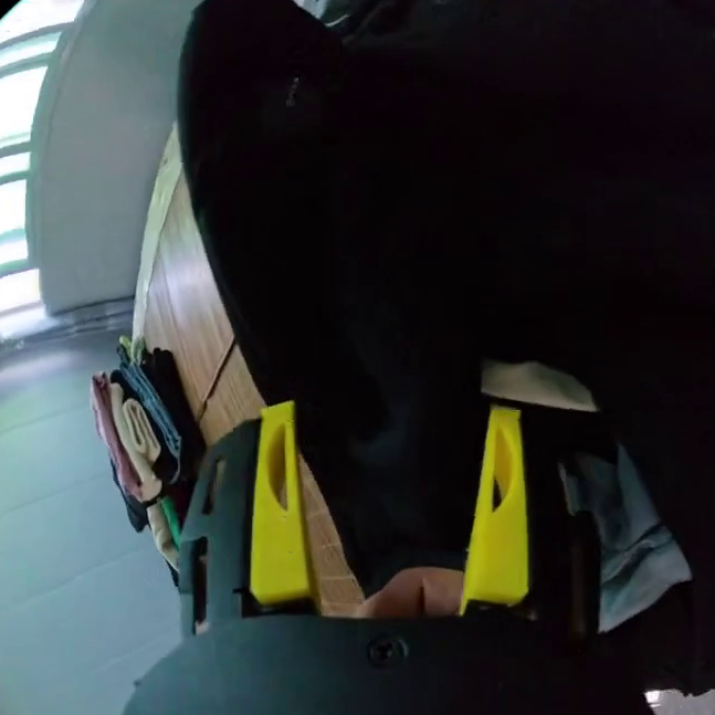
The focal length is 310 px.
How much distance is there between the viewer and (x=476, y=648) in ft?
0.110

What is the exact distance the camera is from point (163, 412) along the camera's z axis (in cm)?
71.3

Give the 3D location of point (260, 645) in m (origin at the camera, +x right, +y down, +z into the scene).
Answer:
(-0.019, 0.049, 0.038)

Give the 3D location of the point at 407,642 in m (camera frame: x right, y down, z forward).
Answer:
(0.007, 0.047, 0.037)

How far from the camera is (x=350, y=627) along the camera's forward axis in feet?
0.133

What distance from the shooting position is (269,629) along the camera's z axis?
0.041 metres

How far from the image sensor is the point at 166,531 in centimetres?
75.3

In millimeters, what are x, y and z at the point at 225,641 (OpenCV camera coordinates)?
(-27, 50, 39)

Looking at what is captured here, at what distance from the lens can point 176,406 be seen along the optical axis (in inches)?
29.48

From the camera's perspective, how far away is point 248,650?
3.7 cm

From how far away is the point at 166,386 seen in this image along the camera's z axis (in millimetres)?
765

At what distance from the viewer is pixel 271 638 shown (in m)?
0.039
